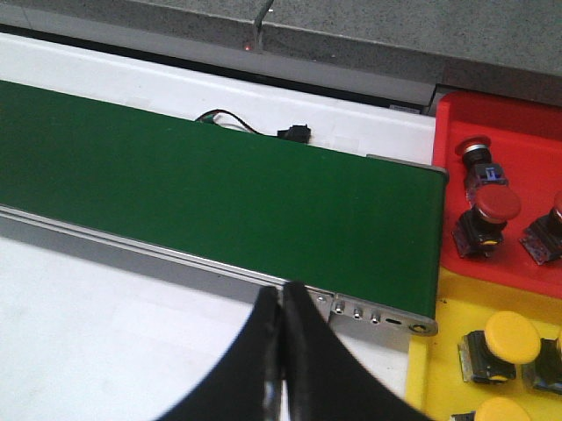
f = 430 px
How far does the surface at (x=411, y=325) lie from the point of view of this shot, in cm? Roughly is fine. about 33 cm
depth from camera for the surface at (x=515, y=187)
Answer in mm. about 483 mm
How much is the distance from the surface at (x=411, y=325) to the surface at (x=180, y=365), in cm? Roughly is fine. about 20 cm
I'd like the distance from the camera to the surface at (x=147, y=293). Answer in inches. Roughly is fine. about 16 in
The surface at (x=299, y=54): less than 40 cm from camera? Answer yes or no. no
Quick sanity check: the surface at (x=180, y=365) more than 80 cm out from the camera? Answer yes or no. no
